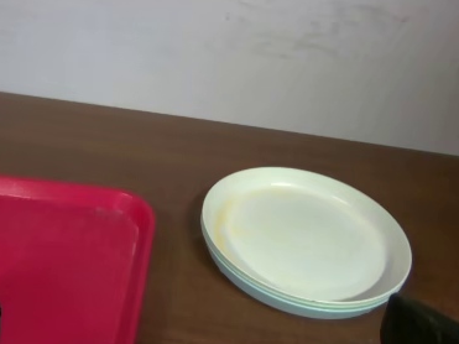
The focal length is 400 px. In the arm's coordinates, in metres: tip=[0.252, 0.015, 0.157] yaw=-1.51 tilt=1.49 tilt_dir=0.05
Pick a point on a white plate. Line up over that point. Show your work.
White plate: at (300, 232)
Spot straight below the gripper: below the picture
Gap right in the picture ≈ 0.125 m
Gap up in the picture ≈ 0.245 m
Picture right, in the arm's axes = (cos(yaw), sin(yaw)) = (cos(-1.51), sin(-1.51)) = (0.061, -0.998)
Picture up, in the arm's axes = (-sin(yaw), cos(yaw)) = (0.998, 0.061)
Move = gap right × picture right + gap up × picture up = 0.125 × (0.061, -0.998) + 0.245 × (0.998, 0.061) = (0.252, -0.110) m
Goal = tip + move = (0.252, 0.015) + (0.252, -0.110) = (0.504, -0.095) m
Distance to move = √(0.252² + (-0.110)²) = 0.275 m
Lined up to begin with (within 0.02 m)? 0.275 ≥ 0.02, so no
